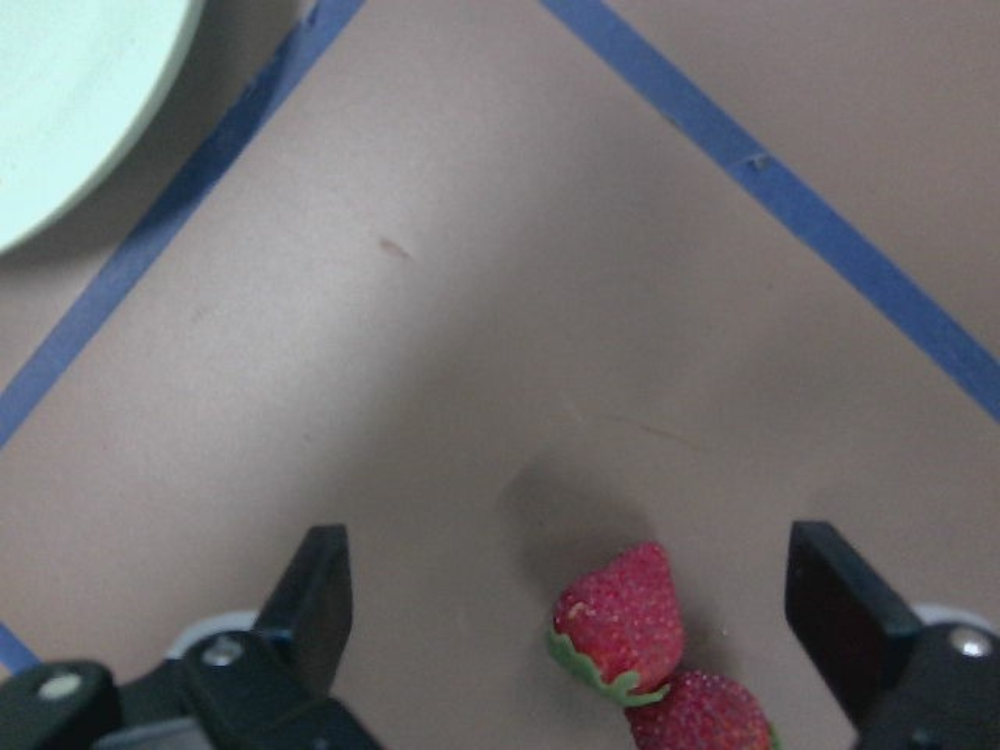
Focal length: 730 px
With sorted(objs, key=lambda o: -o.x), would the plate at (88, 66) appear before or after a detection at the image's centre column? Answer in JSON. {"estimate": "after"}
Would the NumPy slice img[:, :img.shape[1] // 2] include the part of the plate at (88, 66)? Answer in JSON. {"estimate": "yes"}
